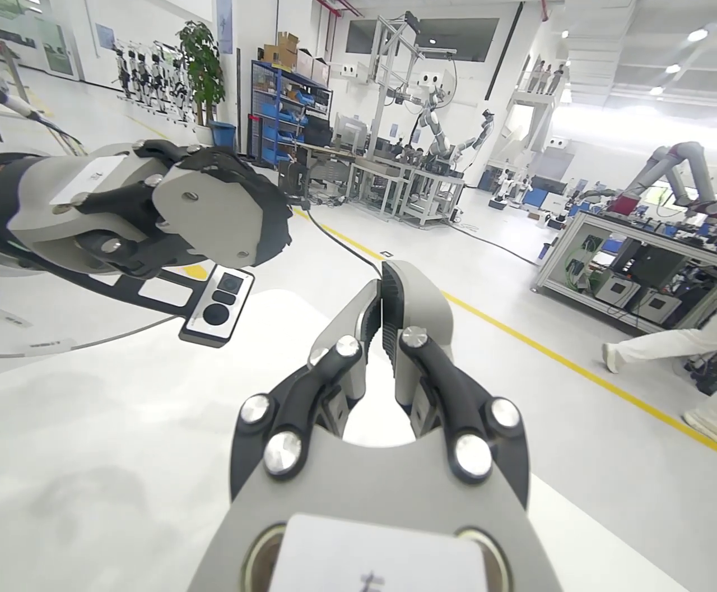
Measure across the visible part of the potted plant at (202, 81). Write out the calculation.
Real size ≈ 50.0 cm
Endpoints: (190, 84), (222, 78)
Size in the image = √((222 − 190)² + (84 − 78)²) = 33 px
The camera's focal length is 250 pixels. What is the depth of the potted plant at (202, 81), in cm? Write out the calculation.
Depth = focal length × real size ÷ size in the image = 250 × 50.0 ÷ 33 = 378.8 cm
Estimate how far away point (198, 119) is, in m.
4.381
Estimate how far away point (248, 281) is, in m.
0.228
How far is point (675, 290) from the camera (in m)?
2.222
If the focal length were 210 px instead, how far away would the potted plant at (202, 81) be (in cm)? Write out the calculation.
Depth = focal length × real size ÷ size in the image = 210 × 50.0 ÷ 33 = 318.2 cm
